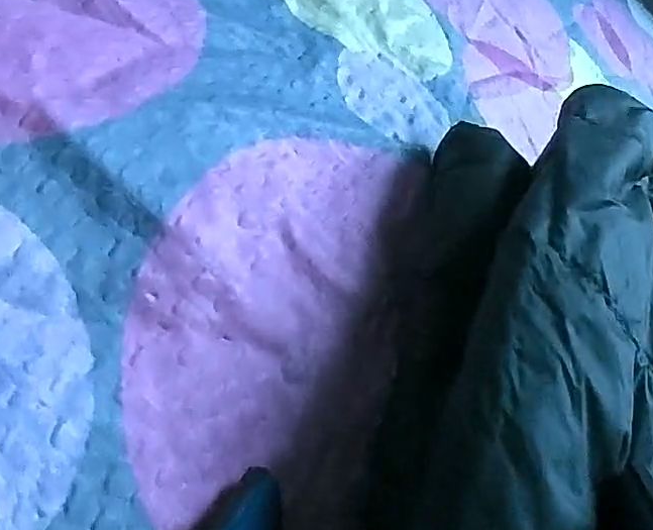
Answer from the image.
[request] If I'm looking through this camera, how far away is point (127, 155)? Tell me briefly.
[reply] The distance between the lens and point (127, 155) is 0.130 m.
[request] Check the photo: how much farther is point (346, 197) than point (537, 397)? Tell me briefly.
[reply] Behind point (537, 397), at a greater camera distance, sits point (346, 197), by 0.061 m.
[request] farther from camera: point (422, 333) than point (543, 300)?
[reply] yes
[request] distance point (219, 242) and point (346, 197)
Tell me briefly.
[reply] The distance from point (219, 242) to point (346, 197) is 0.047 m.
